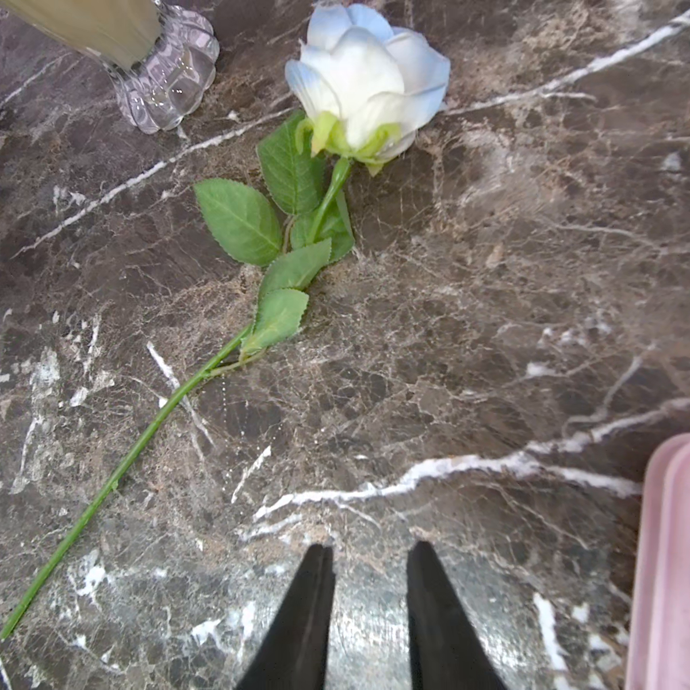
Which way, left or right, should the marble at pixel x=633, y=264 be pushed, as seen from the camera, to bring it to the middle of the picture?
left

To push the marble at pixel x=633, y=264 off the nearer of the photo's left and right edges, which side of it do I poke, left or right?
left

